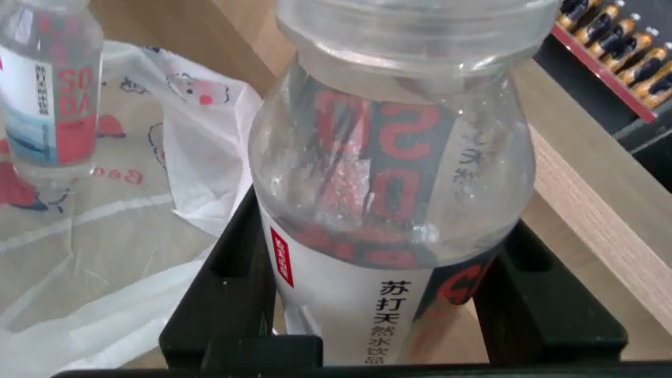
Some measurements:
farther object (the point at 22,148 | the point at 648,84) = point at 648,84
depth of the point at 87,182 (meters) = 0.276
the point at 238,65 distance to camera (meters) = 0.476
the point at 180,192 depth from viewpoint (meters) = 0.302
